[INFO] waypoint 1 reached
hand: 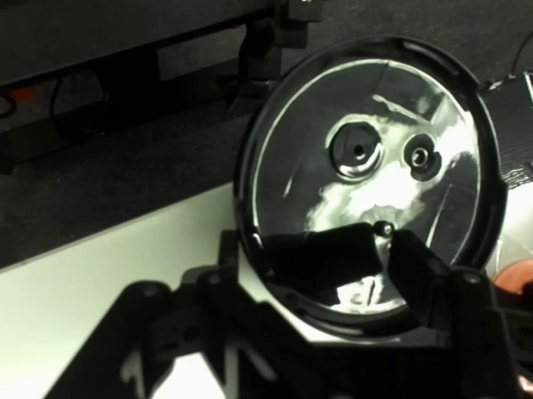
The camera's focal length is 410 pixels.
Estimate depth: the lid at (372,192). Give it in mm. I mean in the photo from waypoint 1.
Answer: 170
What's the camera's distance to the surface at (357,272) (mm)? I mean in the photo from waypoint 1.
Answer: 166
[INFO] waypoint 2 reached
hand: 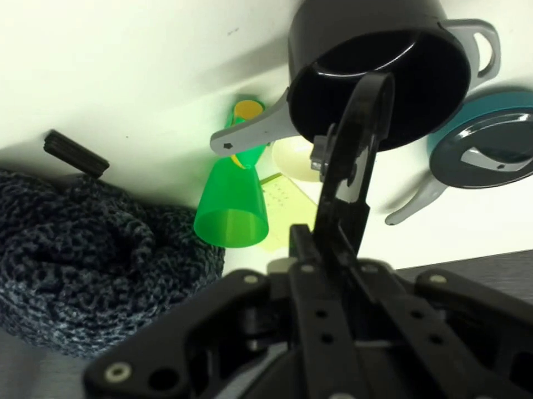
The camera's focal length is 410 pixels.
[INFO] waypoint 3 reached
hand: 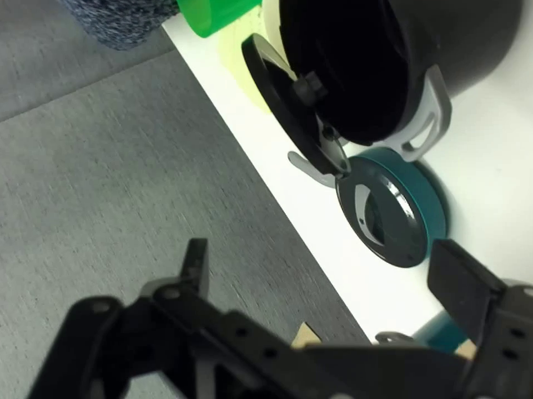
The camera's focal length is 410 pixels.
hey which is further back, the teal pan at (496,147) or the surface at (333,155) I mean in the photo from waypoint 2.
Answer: teal pan at (496,147)
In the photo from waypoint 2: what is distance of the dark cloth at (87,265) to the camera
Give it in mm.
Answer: 396
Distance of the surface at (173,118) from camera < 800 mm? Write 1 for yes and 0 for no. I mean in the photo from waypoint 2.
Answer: 1
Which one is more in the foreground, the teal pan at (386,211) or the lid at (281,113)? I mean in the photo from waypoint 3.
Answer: lid
